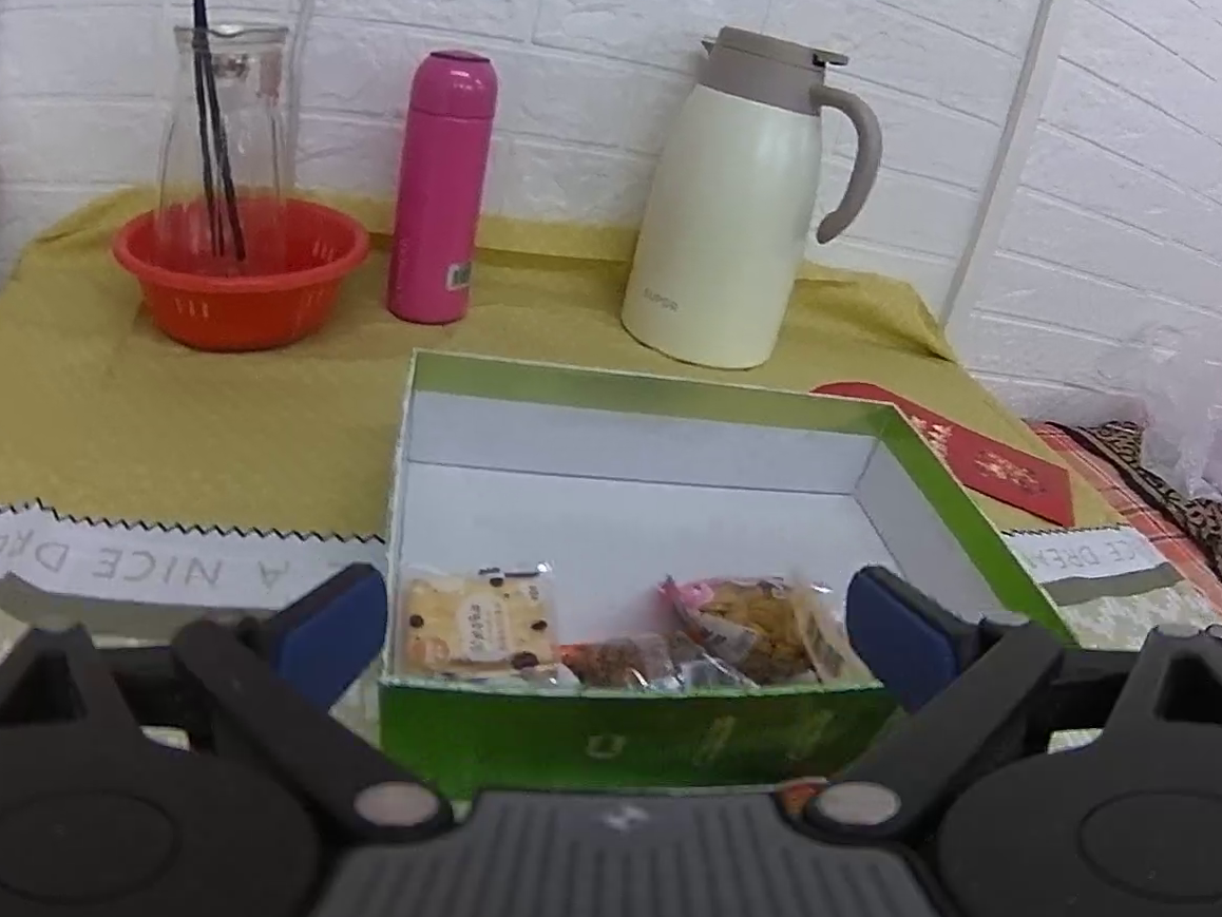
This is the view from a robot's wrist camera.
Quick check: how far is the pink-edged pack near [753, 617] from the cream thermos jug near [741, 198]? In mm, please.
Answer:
about 348 mm
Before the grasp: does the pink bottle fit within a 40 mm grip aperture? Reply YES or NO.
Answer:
NO
